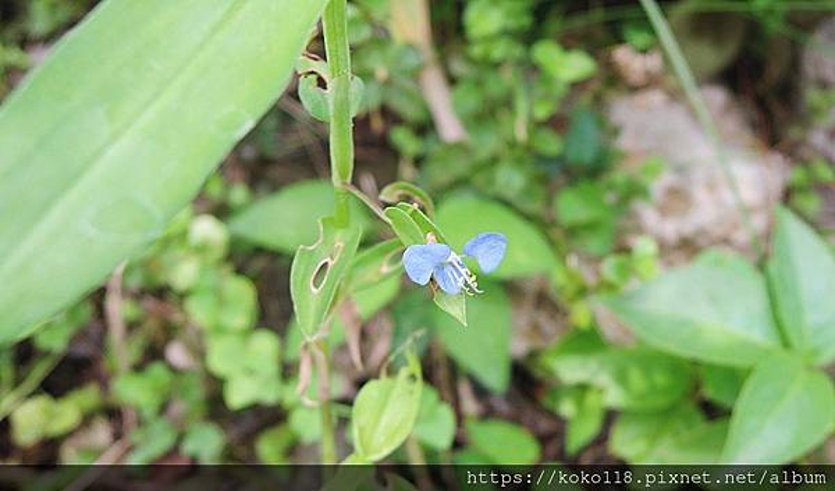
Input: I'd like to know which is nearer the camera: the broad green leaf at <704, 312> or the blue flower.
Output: The blue flower
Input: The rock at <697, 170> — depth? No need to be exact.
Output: Approx. 510 mm
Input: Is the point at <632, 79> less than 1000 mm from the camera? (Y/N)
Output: Y
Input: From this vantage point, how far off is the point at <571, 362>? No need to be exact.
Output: Approx. 436 mm
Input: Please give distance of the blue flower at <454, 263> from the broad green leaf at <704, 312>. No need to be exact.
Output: Approx. 155 mm
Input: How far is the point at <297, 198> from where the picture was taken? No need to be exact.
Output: Approx. 442 mm
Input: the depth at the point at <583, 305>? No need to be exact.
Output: Approx. 455 mm
